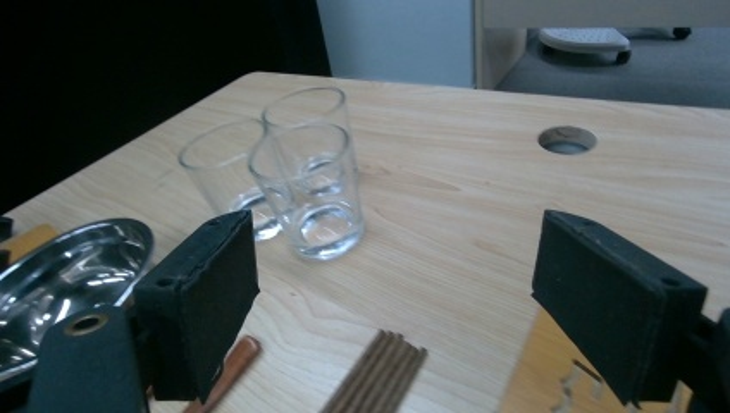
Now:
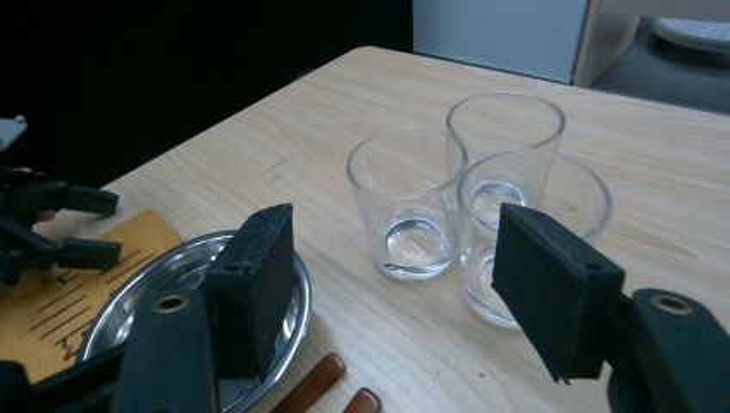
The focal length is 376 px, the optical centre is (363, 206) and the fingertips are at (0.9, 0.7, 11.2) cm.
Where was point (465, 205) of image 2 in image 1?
[259, 172]
